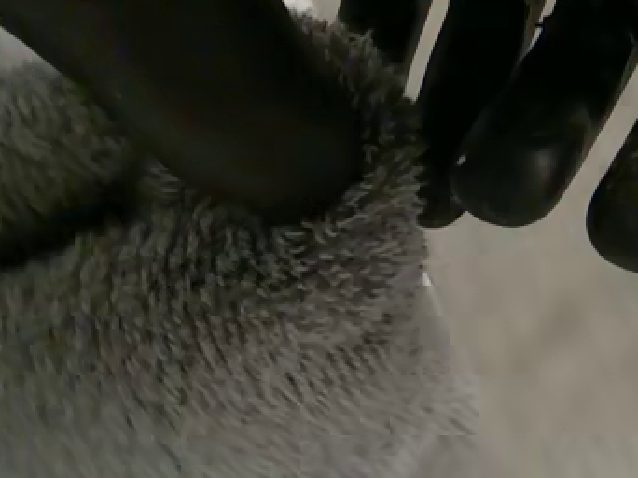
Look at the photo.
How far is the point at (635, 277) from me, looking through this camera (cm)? 62.8
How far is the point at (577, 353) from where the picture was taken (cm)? 64.2
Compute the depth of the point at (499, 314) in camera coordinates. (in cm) 68.9
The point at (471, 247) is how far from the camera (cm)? 71.8
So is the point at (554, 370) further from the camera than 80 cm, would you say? No.
